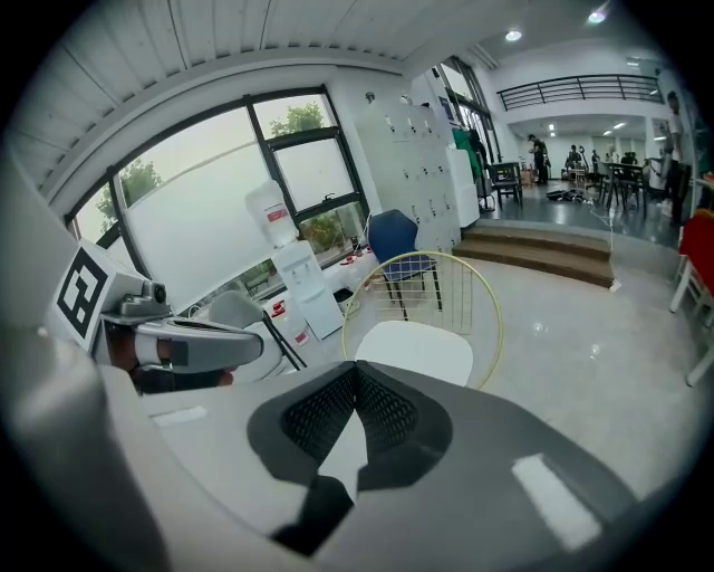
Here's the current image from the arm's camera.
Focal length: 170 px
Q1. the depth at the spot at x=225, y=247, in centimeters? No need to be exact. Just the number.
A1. 143

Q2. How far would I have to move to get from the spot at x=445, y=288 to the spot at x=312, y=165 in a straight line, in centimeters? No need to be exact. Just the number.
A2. 189

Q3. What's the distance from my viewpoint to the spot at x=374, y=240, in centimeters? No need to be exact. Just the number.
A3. 139

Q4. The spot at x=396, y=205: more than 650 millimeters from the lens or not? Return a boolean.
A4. true

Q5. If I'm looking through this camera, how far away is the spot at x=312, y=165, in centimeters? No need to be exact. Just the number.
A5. 162

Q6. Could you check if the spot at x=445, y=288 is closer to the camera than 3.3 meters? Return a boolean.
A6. true

